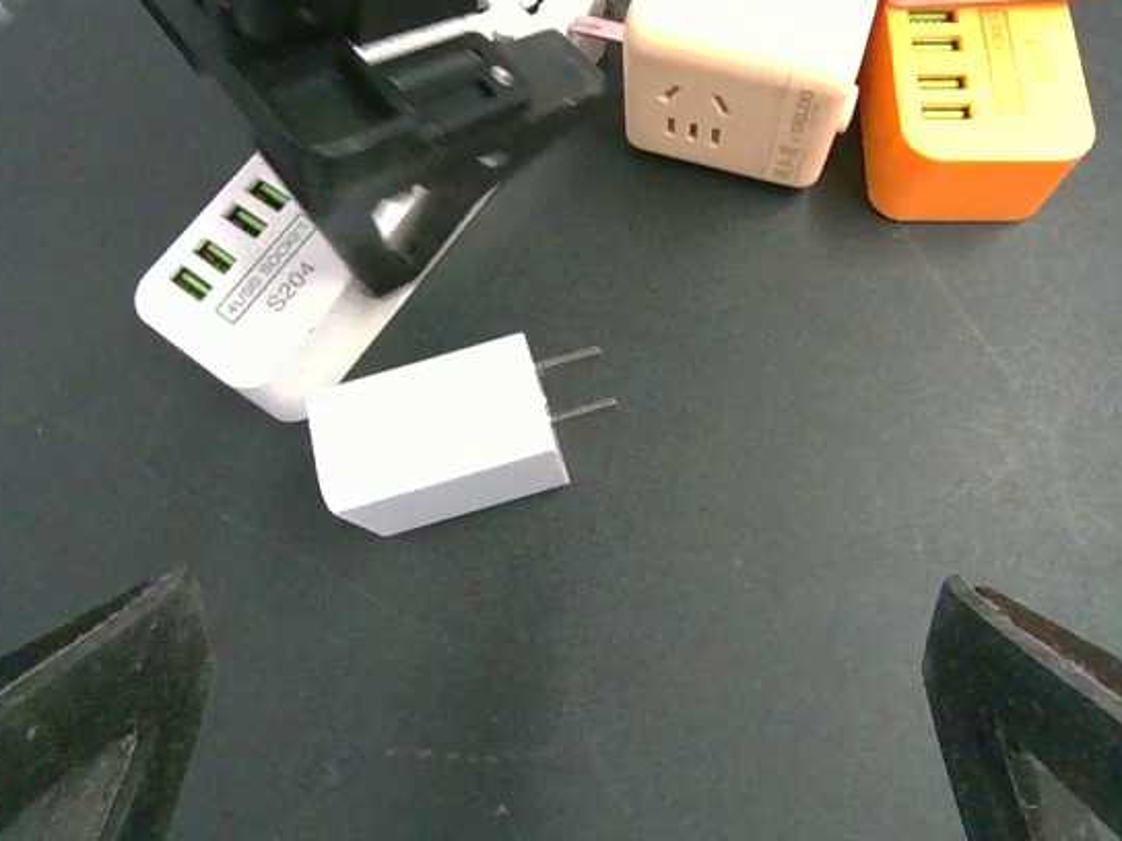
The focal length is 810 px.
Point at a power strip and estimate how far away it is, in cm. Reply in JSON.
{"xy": [248, 293], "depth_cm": 20.9}
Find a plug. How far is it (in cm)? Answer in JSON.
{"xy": [743, 42], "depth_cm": 19.2}
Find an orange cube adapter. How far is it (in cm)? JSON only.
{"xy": [978, 120], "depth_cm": 20.6}
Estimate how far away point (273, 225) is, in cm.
21.5
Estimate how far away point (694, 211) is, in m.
0.239
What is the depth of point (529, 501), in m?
0.215
